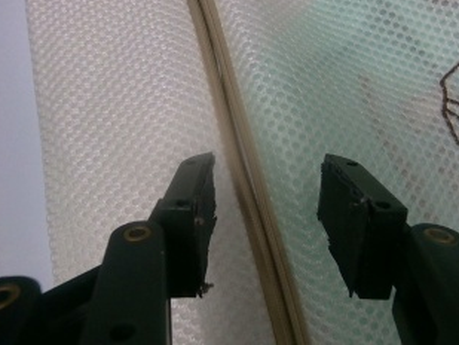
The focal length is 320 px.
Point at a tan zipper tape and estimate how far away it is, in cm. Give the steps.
Position in the image: (282, 304)
Edges: (231, 170), (258, 162)
Apparent span = sqrt((258 - 231)**2 + (170 - 162)**2) = 28 px
True span ~ 1.2 cm
Distance = focal length * true span / apparent span = 320 * 1.2 / 28 = 13.7 cm
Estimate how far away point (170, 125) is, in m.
0.144
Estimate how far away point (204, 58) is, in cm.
15.1
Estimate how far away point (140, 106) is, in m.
0.147
